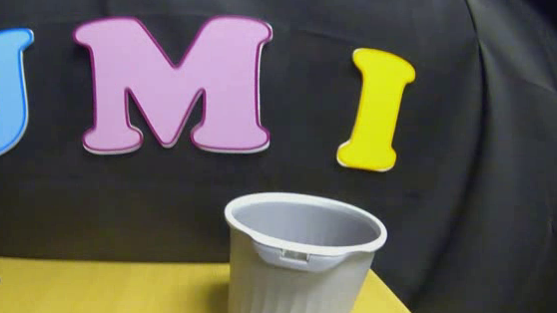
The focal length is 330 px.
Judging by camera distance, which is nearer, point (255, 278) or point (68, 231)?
point (255, 278)

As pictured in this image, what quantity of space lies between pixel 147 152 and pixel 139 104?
78mm

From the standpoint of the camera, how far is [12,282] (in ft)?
1.148

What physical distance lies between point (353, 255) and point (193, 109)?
0.292 metres

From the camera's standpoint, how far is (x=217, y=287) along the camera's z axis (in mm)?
457

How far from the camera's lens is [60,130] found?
0.368 metres

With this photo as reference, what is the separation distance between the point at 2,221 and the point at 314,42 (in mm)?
592

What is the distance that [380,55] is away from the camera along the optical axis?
48.3 cm

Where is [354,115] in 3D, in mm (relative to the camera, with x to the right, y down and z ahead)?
(123, -77, 494)

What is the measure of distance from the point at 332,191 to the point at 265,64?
0.802ft

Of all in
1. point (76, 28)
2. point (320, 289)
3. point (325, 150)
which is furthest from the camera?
point (325, 150)

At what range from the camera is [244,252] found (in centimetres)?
27.5

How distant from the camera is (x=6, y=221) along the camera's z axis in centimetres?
36.8

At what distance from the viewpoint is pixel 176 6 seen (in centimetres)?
37.7

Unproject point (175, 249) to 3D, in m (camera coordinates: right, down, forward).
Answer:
(-0.164, 0.171, 0.475)

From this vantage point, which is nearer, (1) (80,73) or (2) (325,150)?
(1) (80,73)

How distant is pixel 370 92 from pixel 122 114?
37.2 cm

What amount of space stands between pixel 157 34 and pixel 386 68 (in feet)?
1.135

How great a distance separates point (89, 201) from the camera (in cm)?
40.7

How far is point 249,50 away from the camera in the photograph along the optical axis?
42.0cm

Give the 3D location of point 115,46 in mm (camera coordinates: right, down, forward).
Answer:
(-190, -177, 363)

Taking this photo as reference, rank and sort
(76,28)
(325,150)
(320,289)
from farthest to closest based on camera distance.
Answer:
1. (325,150)
2. (76,28)
3. (320,289)
